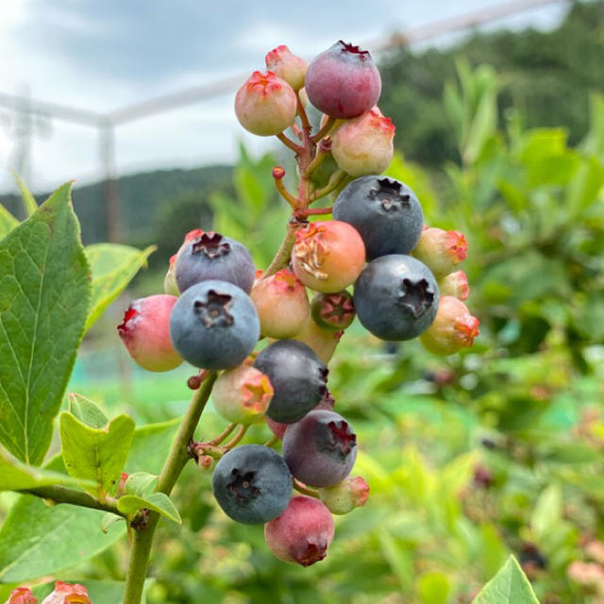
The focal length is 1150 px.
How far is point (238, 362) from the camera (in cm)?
17.7
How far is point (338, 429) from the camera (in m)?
0.19
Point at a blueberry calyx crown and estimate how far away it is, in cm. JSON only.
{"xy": [390, 194], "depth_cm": 18.9}
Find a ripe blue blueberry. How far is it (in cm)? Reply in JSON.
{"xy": [381, 214], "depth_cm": 18.6}
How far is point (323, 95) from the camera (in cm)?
19.7
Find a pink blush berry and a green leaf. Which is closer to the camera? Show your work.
Pink blush berry: pixel (150, 332), depth: about 18.7 cm
Green leaf: pixel (112, 273), depth: about 24.8 cm
Compare the depths: 18.7 < 24.8
Closer to the camera: pink blush berry
